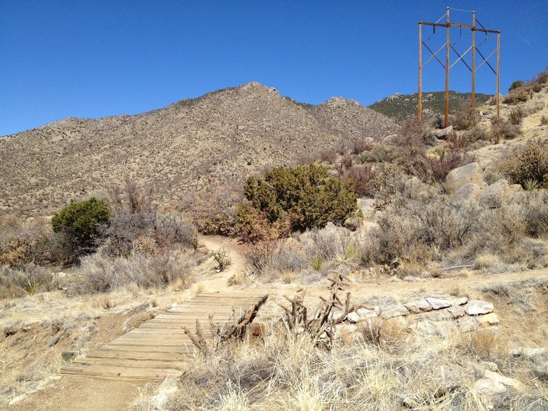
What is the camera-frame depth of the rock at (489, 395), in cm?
302.3
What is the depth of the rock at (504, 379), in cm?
317.4
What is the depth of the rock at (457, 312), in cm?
510.5
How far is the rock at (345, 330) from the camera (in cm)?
493.8
